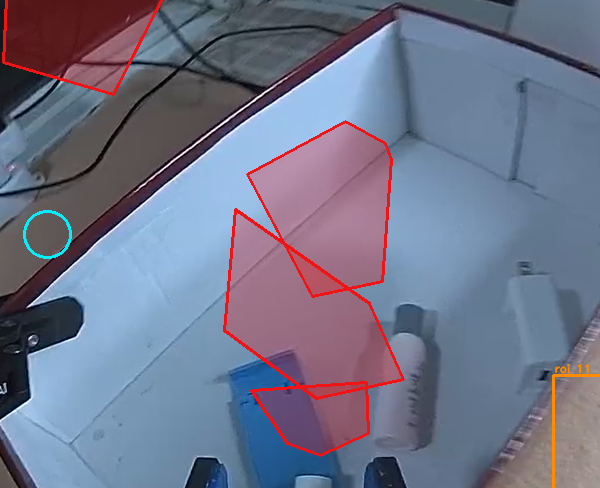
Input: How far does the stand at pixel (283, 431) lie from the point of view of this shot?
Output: 9.8 inches.
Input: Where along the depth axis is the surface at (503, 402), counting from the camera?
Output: 9.5 inches.
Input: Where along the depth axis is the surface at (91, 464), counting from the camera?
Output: 10.2 inches.
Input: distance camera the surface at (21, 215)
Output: 16.4 inches.
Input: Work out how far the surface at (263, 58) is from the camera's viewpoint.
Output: 19.7 inches.
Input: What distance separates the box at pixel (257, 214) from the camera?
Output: 11.9 inches.
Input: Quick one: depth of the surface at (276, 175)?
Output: 11.9 inches.
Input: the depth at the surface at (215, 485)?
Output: 4.0 inches.
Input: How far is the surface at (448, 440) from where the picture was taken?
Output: 9.3 inches.
